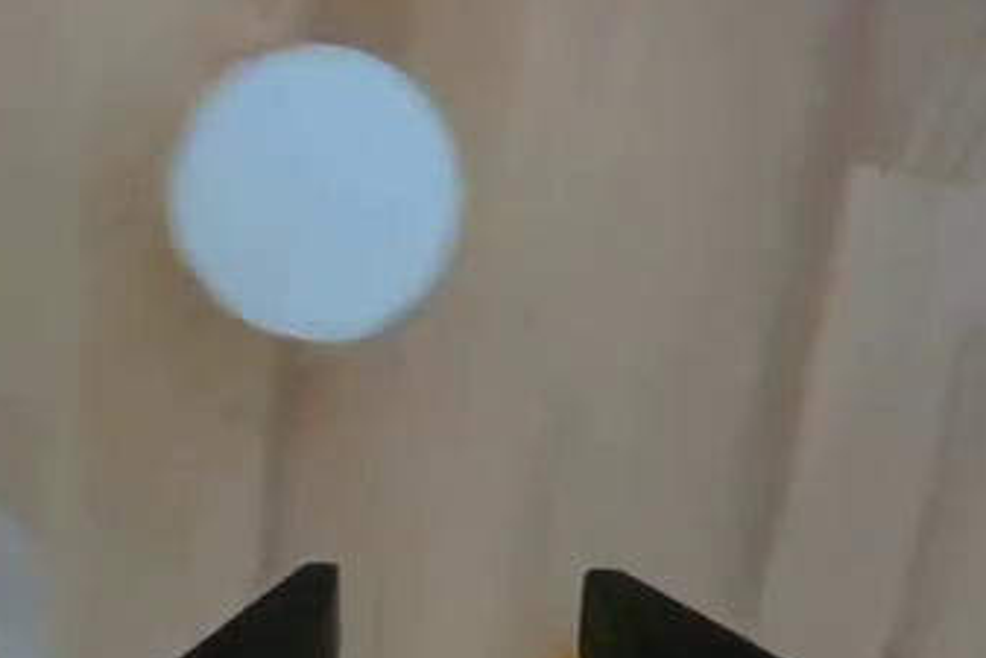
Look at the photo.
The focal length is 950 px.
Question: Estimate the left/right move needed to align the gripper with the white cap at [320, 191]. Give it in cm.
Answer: Left: 2 centimeters

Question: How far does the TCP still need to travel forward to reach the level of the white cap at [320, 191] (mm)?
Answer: About 58 millimeters

